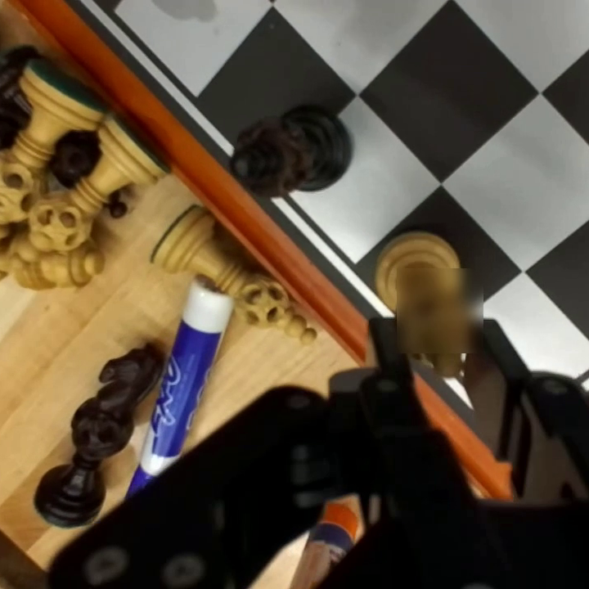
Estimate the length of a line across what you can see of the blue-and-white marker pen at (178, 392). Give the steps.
Actual size ≈ 1.7 cm
Endpoints: (160, 387), (200, 399)
Size in the image = √((200 - 160)² + (399 - 387)²) = 42 px
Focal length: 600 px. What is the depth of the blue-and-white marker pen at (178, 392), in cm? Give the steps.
Depth = focal length × actual size / size in the image = 600 × 1.7 / 42 = 24.3 cm
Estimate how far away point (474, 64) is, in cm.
18.3
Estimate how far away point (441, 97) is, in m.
0.19
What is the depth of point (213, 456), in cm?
10.2
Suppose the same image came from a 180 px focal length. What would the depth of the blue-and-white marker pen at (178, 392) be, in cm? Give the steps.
Depth = focal length × actual size / size in the image = 180 × 1.7 / 42 = 7.3 cm
